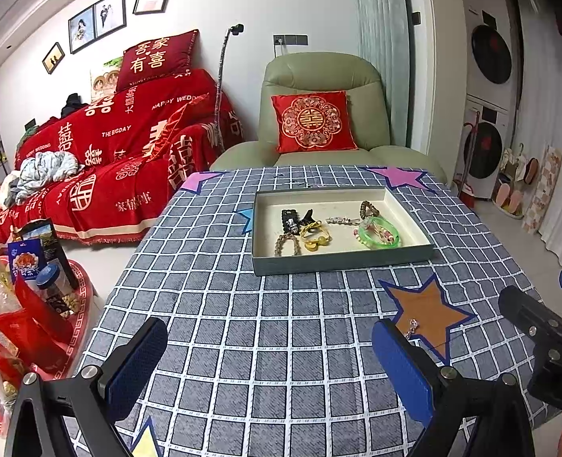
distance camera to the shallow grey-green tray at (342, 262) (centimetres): 34
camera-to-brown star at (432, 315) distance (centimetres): 27
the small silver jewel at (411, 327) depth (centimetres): 26
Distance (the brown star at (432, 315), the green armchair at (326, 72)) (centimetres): 143
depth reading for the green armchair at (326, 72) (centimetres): 124
